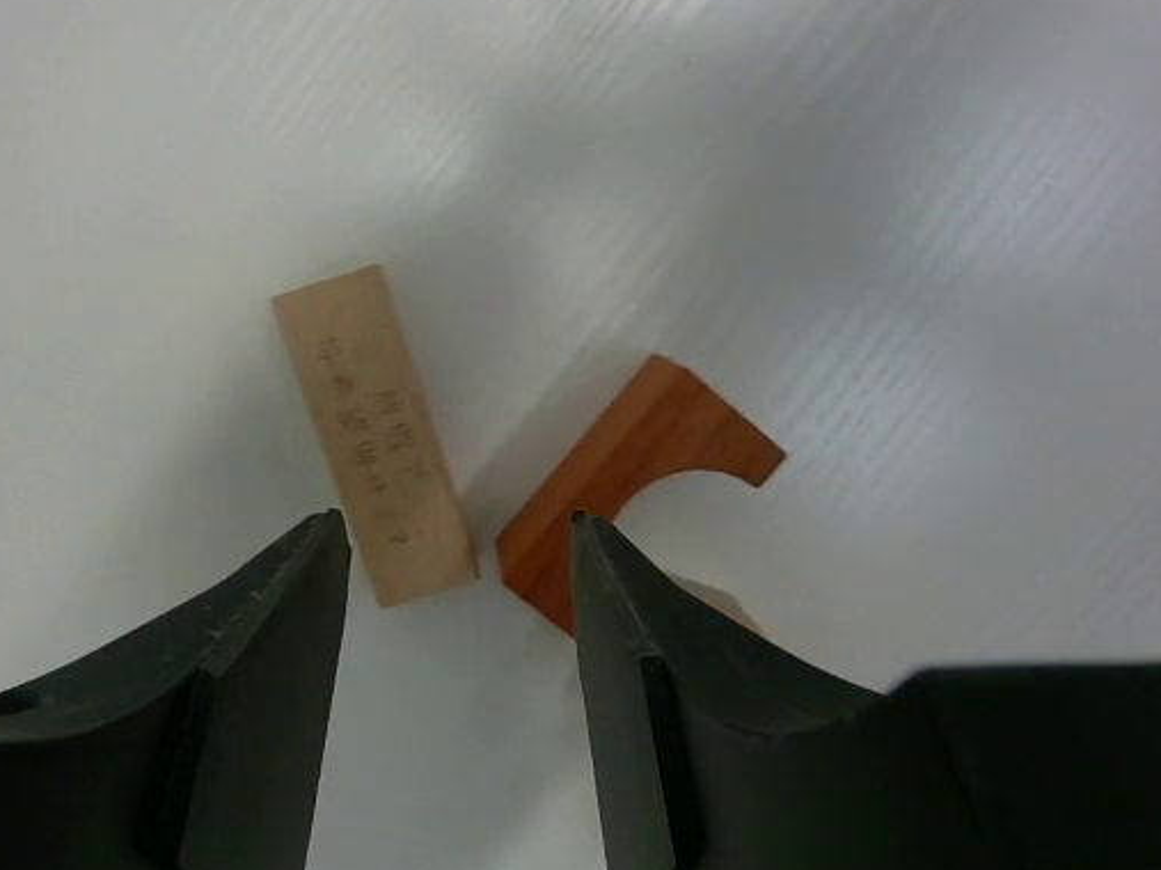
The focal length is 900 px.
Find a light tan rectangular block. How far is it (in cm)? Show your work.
Position in the image: (340, 321)
Opposite edges: (325, 280), (430, 593)
Size in pixels = sqrt((430 - 325)^2 + (593 - 280)^2) = 330 px
Physical size: about 7.4 cm
Depth = focal length * physical size / size in pixels = 900 * 7.4 / 330 = 20.2 cm
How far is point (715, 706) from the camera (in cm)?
6.9
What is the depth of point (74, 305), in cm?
20.2
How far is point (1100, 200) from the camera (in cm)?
20.8
